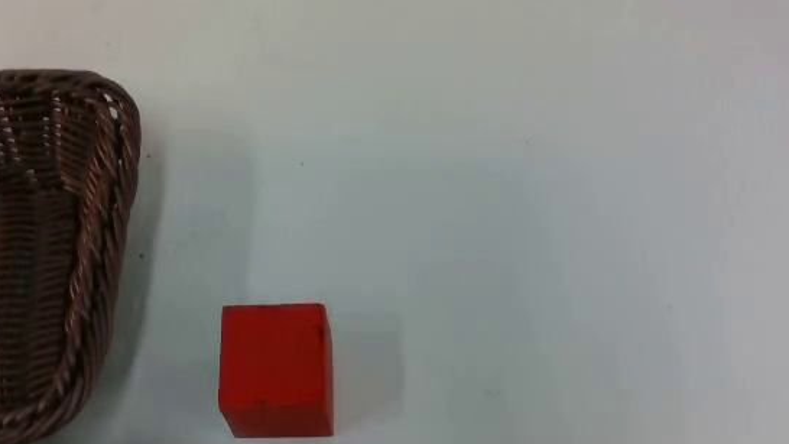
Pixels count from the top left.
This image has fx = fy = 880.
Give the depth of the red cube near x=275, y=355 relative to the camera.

~39.3 cm

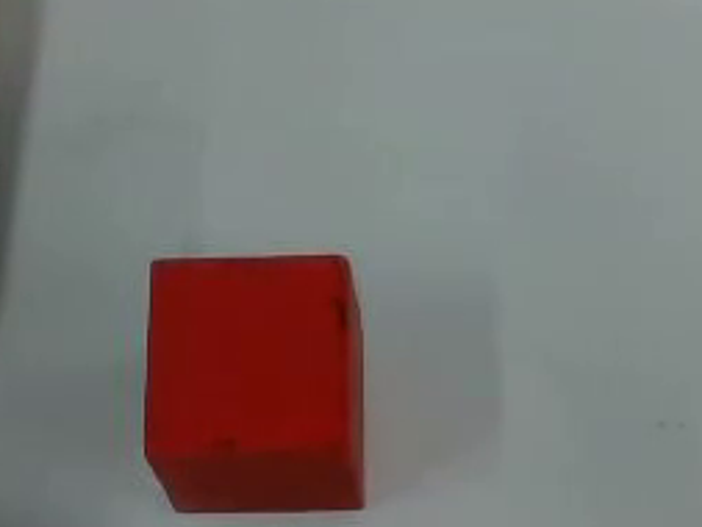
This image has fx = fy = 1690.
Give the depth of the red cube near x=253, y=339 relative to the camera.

~39.5 cm

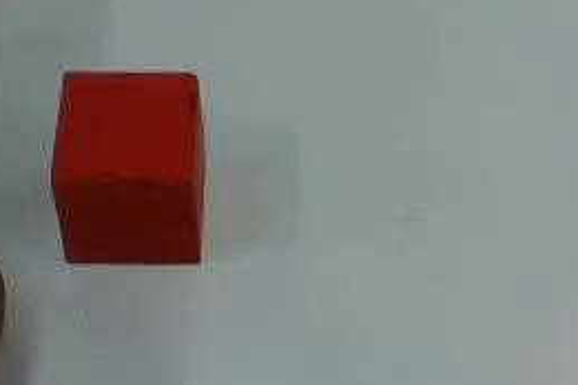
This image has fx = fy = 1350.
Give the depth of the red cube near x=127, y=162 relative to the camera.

~44.8 cm

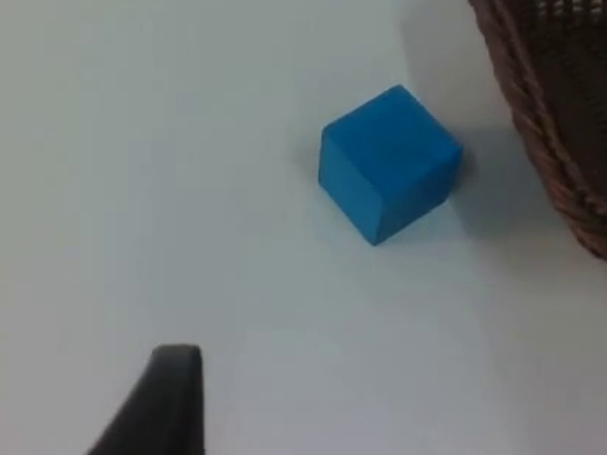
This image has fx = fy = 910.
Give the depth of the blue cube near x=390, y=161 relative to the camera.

~42.9 cm

